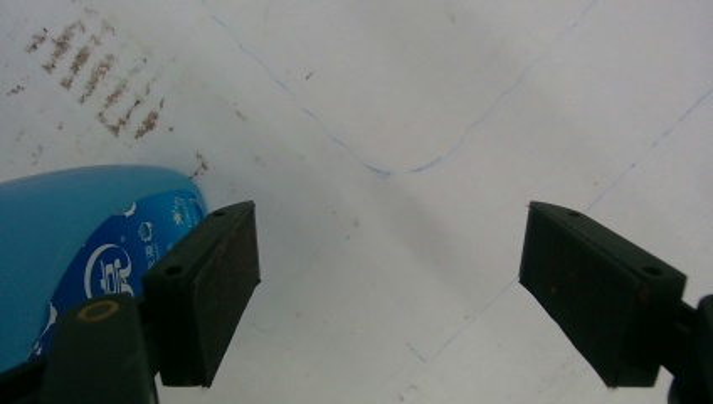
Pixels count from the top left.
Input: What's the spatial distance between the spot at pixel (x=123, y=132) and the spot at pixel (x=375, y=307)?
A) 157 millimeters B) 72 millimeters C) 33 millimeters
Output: A
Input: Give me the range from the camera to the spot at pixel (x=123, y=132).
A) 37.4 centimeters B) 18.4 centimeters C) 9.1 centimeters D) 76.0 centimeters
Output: B
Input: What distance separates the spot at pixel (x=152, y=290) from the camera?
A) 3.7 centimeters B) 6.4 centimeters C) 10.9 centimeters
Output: B
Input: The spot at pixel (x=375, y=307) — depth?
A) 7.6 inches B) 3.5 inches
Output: A
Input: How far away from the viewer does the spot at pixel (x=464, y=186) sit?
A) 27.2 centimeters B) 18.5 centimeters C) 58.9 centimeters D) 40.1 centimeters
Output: B
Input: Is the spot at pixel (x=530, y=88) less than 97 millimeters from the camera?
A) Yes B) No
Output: B
